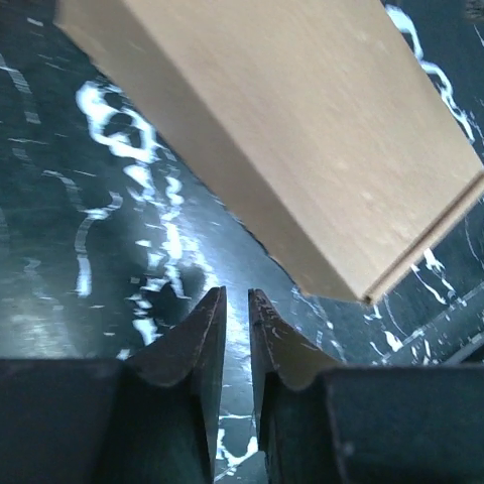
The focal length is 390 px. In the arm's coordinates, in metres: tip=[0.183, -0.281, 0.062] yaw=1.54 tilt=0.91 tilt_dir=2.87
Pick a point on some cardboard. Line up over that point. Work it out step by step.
Cardboard: pixel (301, 108)
Where the gripper would land: (206, 284)
Gap right in the picture ≈ 0.025 m
Gap up in the picture ≈ 0.073 m
Picture right, in the arm's axes = (cos(yaw), sin(yaw)) = (cos(1.54), sin(1.54)) = (0.031, 1.000)
Picture up, in the arm's axes = (-sin(yaw), cos(yaw)) = (-1.000, 0.031)
Move = gap right × picture right + gap up × picture up = 0.025 × (0.031, 1.000) + 0.073 × (-1.000, 0.031) = (-0.072, 0.027) m
Goal = tip + move = (0.183, -0.281) + (-0.072, 0.027) = (0.111, -0.254) m
Length of the move = √((-0.072)² + 0.027²) = 0.077 m
Already lined up (within 0.02 m)? 0.077 ≥ 0.02, so no
